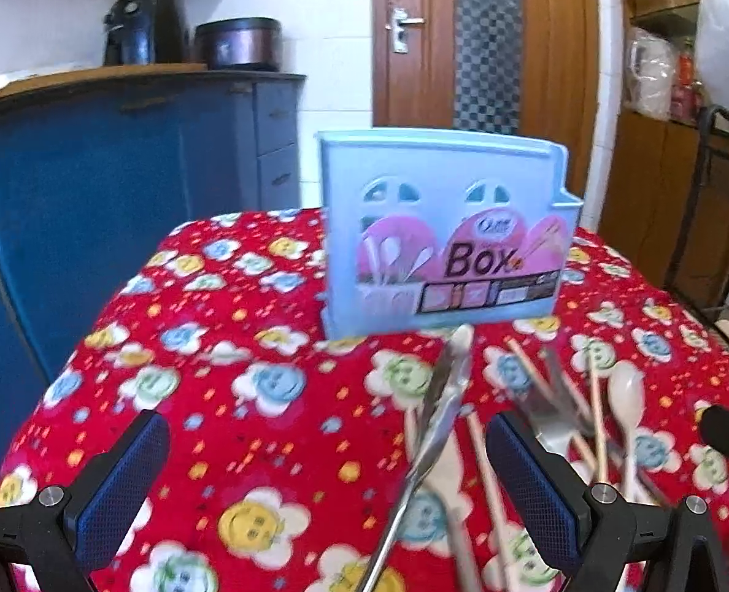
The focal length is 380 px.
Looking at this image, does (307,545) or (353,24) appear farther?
(353,24)

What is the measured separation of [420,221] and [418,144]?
4.5cm

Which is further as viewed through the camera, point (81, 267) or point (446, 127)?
point (446, 127)

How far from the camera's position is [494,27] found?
106.0 centimetres

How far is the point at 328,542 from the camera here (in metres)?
0.134

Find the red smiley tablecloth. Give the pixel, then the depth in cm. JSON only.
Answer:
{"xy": [241, 424], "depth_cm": 18.5}

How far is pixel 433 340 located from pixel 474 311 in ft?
0.143

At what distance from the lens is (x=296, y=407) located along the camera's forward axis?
19.6 centimetres

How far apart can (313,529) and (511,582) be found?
0.089 m

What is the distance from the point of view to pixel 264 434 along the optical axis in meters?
0.182

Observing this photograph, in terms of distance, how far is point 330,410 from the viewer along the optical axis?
198mm

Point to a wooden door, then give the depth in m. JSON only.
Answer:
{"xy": [486, 25], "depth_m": 1.062}

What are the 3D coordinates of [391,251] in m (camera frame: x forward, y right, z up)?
(0.226, 0.016, 0.026)

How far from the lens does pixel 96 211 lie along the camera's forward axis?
491 millimetres

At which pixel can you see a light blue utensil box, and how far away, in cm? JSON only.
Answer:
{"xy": [447, 234], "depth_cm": 22.4}

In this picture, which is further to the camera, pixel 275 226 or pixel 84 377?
pixel 275 226

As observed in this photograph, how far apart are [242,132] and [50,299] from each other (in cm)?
71.5

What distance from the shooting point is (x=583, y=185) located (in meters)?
1.280

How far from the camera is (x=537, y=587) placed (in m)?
0.111

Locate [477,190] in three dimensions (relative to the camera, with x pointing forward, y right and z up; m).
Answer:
(0.215, 0.068, 0.063)
